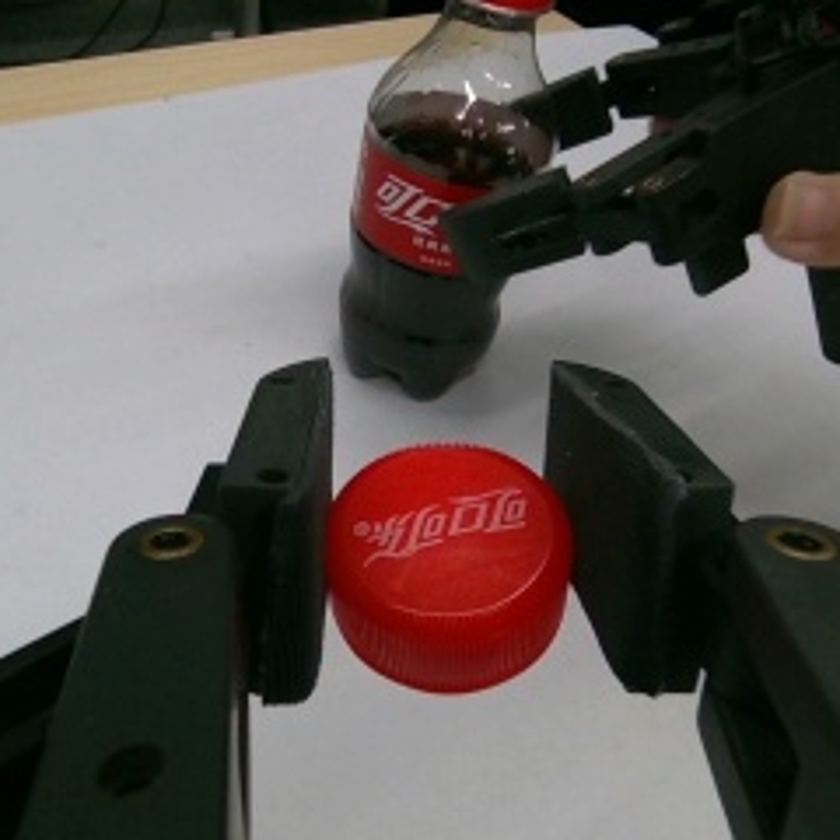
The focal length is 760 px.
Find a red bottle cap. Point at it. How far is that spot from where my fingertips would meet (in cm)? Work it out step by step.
Where the fingertips would meet: at (456, 433), depth: about 11.2 cm
Red bottle cap: at (449, 565), depth: about 8.4 cm
Forward = object depth - fingertip depth = 8.4 - 11.2 = -2.8 cm
Right of the fingertips: about -0.3 cm
Down from the fingertips: about 1.4 cm
Distance = sqrt(forward^2 + right^2 + down^2) = sqrt((-2.8)^2 + (-0.3)^2 + 1.4^2) = 3.1 cm
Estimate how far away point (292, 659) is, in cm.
7.9
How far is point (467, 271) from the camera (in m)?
0.22
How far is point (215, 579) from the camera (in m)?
0.07
